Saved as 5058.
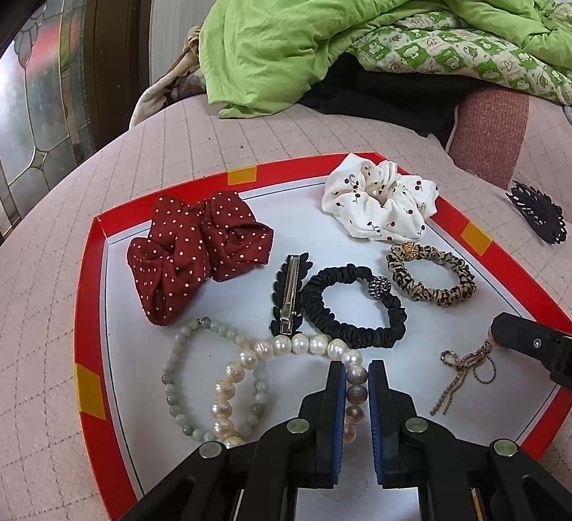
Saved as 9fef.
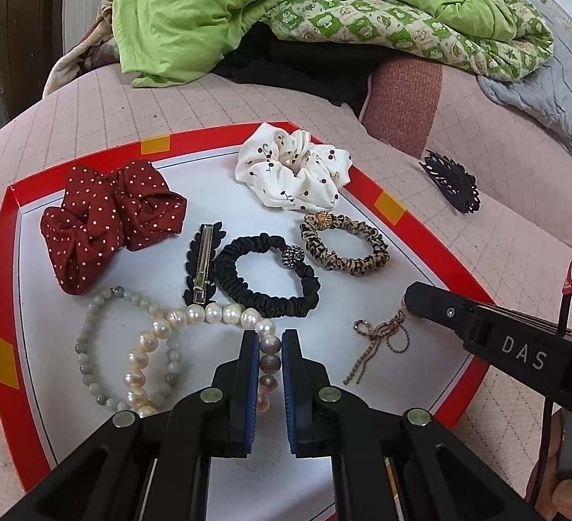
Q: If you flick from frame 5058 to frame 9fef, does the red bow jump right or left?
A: left
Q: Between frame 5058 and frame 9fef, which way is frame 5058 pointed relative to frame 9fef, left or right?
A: left
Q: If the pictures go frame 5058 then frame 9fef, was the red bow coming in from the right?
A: yes
